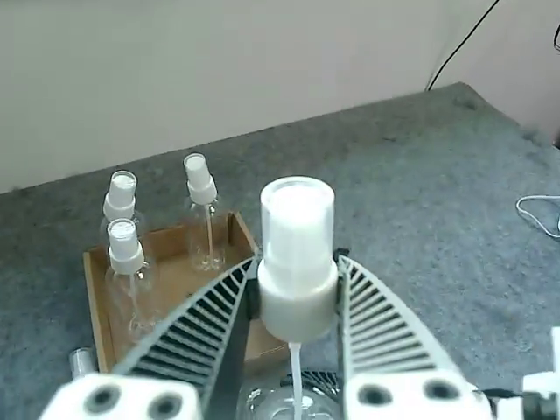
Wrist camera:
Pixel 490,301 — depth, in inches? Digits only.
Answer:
16.3
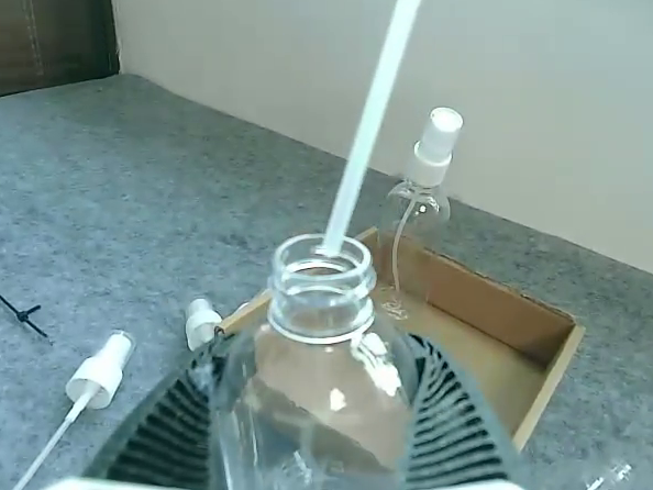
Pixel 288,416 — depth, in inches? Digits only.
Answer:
3.8
